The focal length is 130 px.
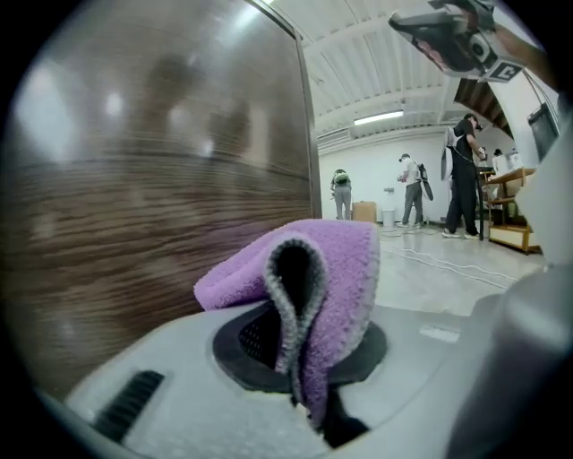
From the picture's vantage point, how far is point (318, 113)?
2.845 m

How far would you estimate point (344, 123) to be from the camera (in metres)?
3.183

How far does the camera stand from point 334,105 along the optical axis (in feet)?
8.218

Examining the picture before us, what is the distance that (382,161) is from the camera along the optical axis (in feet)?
11.623

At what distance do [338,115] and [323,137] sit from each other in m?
1.094

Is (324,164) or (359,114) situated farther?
(324,164)

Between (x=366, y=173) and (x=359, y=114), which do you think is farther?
(x=366, y=173)

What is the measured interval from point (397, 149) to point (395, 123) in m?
0.791

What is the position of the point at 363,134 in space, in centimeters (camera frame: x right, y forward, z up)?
(238.6, 370.6, 300.9)

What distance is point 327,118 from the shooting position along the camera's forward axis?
9.723 ft

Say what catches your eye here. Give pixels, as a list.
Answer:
- white ribbed ceiling [375,63]
- cloth [336,268]

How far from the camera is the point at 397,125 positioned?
2.876 m

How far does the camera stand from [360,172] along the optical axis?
158.23 inches

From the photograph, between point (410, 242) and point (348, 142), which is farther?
point (348, 142)

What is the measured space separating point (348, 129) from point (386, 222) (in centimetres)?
284.4

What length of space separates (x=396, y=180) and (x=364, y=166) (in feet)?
3.561

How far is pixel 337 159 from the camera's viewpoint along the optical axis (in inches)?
173.00

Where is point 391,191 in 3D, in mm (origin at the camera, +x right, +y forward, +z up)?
(3040, 3499, 1035)
